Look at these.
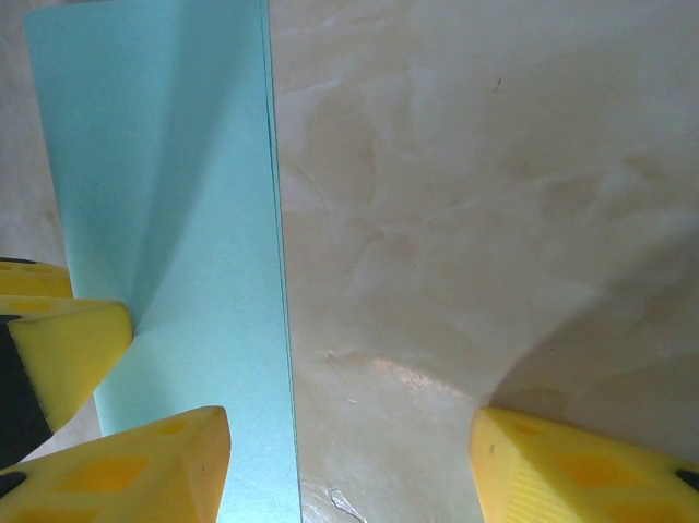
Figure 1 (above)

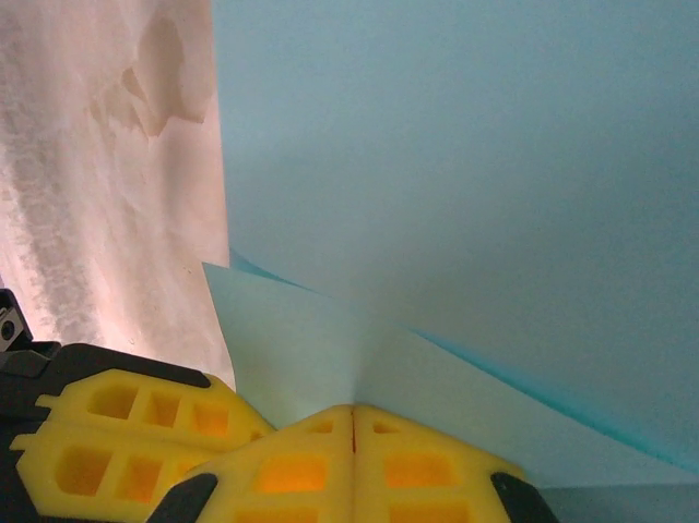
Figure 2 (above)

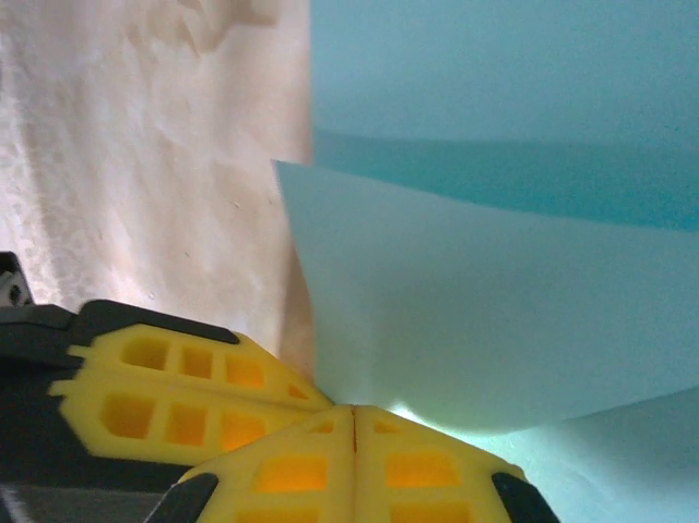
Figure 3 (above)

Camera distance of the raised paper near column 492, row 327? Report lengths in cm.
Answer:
About 7.6 cm
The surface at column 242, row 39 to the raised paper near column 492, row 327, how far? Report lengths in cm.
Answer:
About 8.8 cm
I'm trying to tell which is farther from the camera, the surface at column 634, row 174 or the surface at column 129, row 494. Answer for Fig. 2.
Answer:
The surface at column 129, row 494
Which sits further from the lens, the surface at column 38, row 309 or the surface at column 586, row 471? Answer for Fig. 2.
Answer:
The surface at column 38, row 309
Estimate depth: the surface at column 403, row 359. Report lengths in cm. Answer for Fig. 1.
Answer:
About 10.0 cm
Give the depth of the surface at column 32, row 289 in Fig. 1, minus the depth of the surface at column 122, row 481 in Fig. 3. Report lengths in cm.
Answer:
8.3 cm
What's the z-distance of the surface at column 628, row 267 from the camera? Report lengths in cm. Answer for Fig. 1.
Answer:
About 7.1 cm
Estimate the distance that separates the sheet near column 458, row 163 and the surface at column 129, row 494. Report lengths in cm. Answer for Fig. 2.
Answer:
About 9.4 cm
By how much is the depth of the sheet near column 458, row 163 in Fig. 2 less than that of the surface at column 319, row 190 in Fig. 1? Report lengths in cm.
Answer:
4.2 cm
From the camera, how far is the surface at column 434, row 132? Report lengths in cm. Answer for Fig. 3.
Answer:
About 7.4 cm
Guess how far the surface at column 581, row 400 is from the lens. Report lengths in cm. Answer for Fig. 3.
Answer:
About 6.8 cm
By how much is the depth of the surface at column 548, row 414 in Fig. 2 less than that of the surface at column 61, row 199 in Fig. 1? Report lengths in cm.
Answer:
9.9 cm
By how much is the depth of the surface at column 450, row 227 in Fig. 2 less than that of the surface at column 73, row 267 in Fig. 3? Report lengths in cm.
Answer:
20.6 cm
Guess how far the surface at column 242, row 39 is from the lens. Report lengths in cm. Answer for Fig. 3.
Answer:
About 10.3 cm
